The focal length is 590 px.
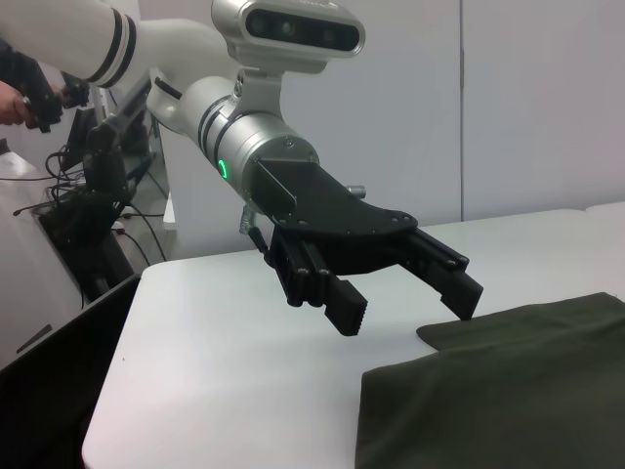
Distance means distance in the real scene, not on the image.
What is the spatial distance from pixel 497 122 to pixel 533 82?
0.067 metres

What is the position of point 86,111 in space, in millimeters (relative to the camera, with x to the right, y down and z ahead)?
(-616, -331, 1588)

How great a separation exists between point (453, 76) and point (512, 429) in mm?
498

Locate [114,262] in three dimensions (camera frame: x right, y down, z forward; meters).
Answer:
(-0.588, 0.075, 1.723)

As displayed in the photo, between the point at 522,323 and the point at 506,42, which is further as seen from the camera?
the point at 506,42

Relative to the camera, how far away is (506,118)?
0.781 meters

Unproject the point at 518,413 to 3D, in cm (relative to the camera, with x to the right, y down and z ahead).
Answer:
(13.1, 11.6, 39.0)

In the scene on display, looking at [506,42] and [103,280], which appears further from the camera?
[103,280]

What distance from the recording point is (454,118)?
30.28 inches

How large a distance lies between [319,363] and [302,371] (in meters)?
0.017

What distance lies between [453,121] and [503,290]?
0.909ft

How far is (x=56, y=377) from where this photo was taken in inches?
23.38

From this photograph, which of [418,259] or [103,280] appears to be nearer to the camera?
[418,259]

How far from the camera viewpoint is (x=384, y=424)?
39.2 centimetres

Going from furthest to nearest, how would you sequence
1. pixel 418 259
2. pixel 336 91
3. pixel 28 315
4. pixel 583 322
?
pixel 28 315 → pixel 336 91 → pixel 583 322 → pixel 418 259

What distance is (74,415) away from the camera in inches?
24.95

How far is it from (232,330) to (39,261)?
4.003 ft

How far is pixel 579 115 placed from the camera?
31.40 inches

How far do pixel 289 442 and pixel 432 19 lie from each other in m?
0.546

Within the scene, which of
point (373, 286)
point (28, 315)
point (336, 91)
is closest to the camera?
point (373, 286)

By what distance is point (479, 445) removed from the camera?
36.5cm

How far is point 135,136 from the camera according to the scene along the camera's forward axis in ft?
6.525

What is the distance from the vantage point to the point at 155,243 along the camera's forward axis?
6.208ft
